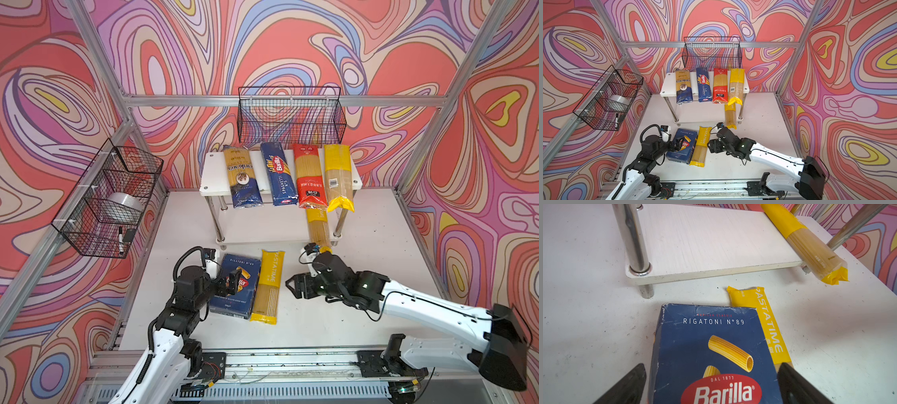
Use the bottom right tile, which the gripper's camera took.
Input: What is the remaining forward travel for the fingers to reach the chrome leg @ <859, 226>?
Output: roughly 269 mm
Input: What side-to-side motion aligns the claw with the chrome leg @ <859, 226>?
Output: 339 mm to the right
